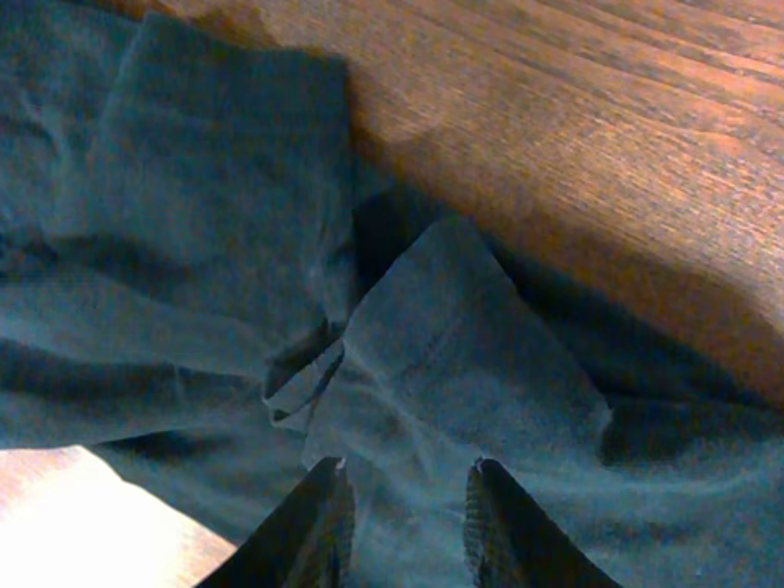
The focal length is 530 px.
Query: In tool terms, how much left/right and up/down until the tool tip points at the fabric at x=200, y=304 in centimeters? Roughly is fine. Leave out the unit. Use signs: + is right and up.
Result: -6, 0
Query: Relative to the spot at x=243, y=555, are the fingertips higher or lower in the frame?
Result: higher
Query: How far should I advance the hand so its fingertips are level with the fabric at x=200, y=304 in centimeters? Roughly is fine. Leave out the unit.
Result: 7
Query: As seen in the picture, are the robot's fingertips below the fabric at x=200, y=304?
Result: yes
